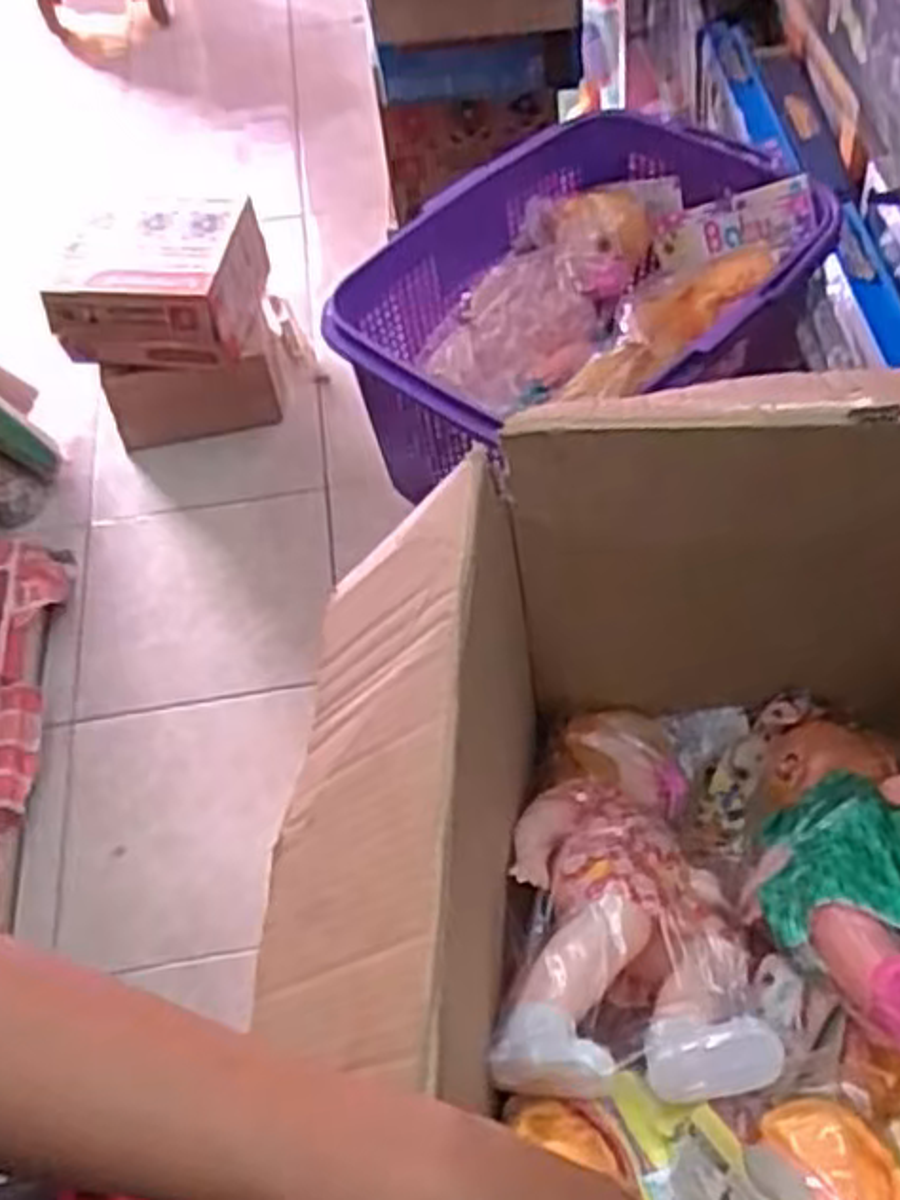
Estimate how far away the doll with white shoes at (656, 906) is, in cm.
69.7
